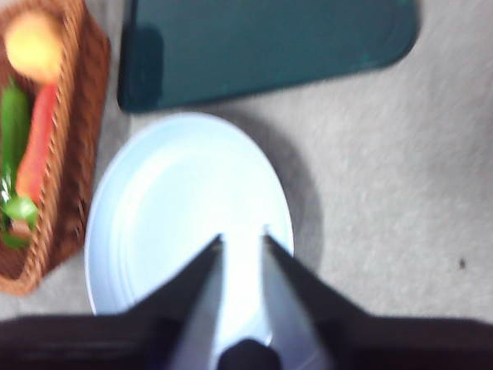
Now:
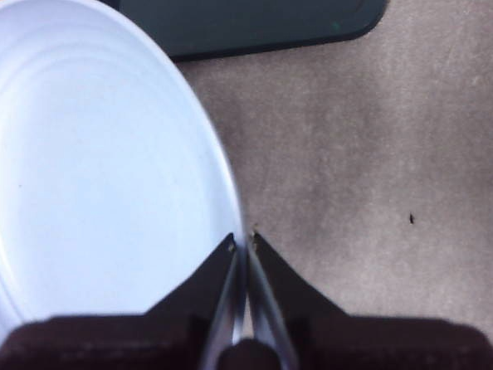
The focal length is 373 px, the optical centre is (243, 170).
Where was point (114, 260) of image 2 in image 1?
hidden
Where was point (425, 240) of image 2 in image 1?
[478, 286]
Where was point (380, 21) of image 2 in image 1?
[413, 48]
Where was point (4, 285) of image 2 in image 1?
hidden
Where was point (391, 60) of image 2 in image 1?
[429, 88]
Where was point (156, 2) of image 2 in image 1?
[191, 48]
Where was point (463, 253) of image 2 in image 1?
out of view
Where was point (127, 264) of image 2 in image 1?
hidden
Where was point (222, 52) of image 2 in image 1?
[254, 91]
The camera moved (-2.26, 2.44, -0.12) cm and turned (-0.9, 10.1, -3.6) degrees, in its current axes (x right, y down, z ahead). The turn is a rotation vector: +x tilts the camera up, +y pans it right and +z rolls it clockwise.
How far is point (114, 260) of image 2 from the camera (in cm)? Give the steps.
Match in image 1: hidden, so can't triangulate
Depth ≈ 18.3 cm
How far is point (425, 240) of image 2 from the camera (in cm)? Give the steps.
Match in image 1: (478, 286)
Lens distortion: small
Without the rotation = (478, 286) rotated by (0.9, -10.1, 3.6) degrees = (387, 281)
Parallax in y = 281 − 240 = 41 px
Pixels from centre = 281 − 170 = 111 px
Depth = (focal length × move down − pixels from centre × move ahead) / parallax = (373 × 2.44 − 111 × (-0.12)) / 41 = (910.12 − (-13.32)) / 41 = 923.44 / 41 = 22.5 cm
